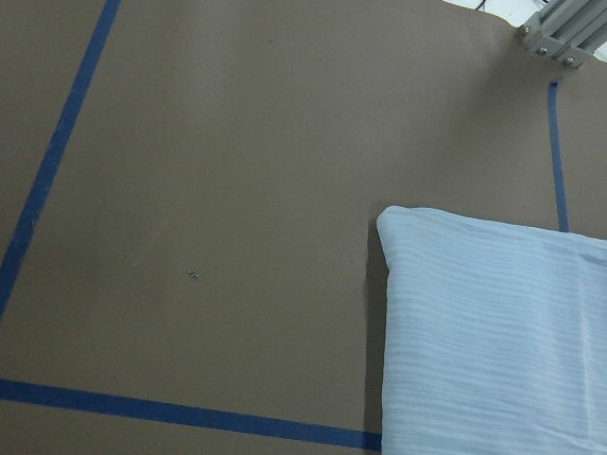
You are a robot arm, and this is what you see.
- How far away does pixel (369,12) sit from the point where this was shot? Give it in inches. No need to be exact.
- 17 inches
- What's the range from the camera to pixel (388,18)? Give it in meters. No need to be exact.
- 0.45 meters
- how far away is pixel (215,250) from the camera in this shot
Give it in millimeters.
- 322 millimeters
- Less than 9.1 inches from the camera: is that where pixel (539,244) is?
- no
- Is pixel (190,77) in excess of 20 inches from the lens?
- no
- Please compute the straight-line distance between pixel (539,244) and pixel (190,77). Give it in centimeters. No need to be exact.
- 31 centimeters
